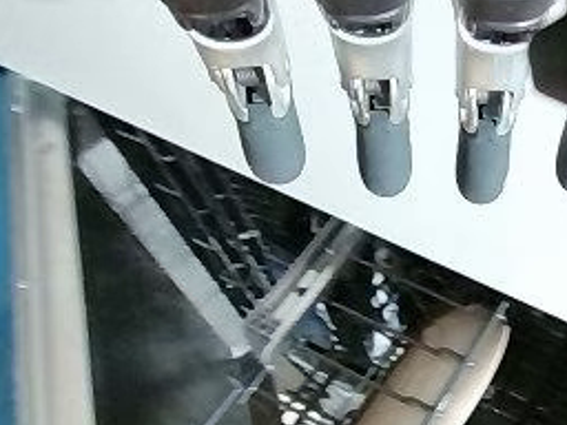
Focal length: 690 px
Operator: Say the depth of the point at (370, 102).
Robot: 165 mm
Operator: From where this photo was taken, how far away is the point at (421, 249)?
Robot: 380 mm
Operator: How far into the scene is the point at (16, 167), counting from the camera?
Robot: 526 mm
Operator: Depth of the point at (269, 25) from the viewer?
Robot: 136 mm
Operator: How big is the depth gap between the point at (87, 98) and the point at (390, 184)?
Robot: 336 mm
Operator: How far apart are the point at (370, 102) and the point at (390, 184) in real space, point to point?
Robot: 33 mm
